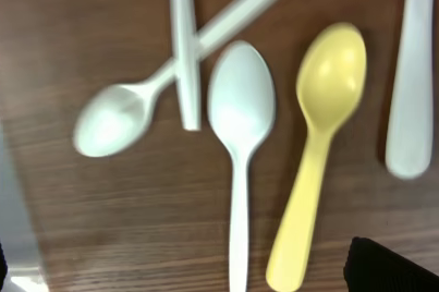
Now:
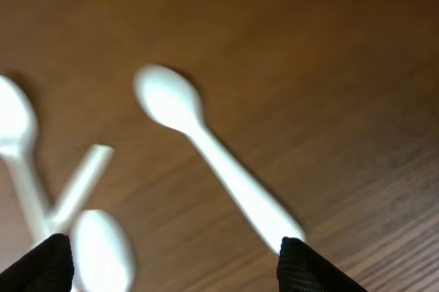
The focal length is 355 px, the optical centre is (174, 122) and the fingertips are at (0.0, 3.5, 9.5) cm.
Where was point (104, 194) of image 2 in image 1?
[265, 29]
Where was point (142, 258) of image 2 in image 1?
[282, 120]
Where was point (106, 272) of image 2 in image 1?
[239, 121]
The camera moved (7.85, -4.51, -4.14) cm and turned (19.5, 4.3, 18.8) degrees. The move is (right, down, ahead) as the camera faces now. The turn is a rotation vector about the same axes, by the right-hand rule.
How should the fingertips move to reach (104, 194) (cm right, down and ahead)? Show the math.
Match in image 1: (265, 29)
Lens distortion: small
Corrected for the turn = (265, 29) rotated by (-19.5, -4.3, -18.8) degrees = (221, 132)
Parallax in x = 221 - 104 = 117 px
Pixels from centre = 221 - 174 = 47 px
Depth = (focal length * move right - pixels from centre * move ahead) / parallax = (355 * 7.85 - 47 * (-4.14)) / 117 = (2786.75 - (-194.58)) / 117 = 2981.33 / 117 = 25.5 cm
Right of the camera = (x - centre x) * depth / focal length = (104 - 174) * 25.5 / 355 = -5.0 cm
Down from the camera = (y - centre y) * depth / focal length = (194 - 122) * 25.5 / 355 = 5.2 cm
Offset = (right, down, depth) - fingertips = (-5.0, 5.2, 25.5) - (0.0, 3.5, 9.5) = (-5.0, 1.7, 16.0) cm
Between the fingers? no
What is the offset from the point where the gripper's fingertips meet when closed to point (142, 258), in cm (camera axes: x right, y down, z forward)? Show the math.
Match in image 1: (282, 120)
Lens distortion: small
Corrected for the turn = (282, 120) rotated by (-19.5, -4.3, -18.8) degrees = (271, 210)
Parallax in x = 271 - 142 = 129 px
Pixels from centre = 271 - 174 = 97 px
Depth = (focal length * move right - pixels from centre * move ahead) / parallax = (355 * 7.85 - 97 * (-4.14)) / 129 = (2786.75 - (-401.58)) / 129 = 3188.33 / 129 = 24.7 cm
Right of the camera = (x - centre x) * depth / focal length = (142 - 174) * 24.7 / 355 = -2.2 cm
Down from the camera = (y - centre y) * depth / focal length = (258 - 122) * 24.7 / 355 = 9.5 cm
Offset = (right, down, depth) - fingertips = (-2.2, 9.5, 24.7) - (0.0, 3.5, 9.5) = (-2.2, 6.0, 15.2) cm
Between the fingers? no
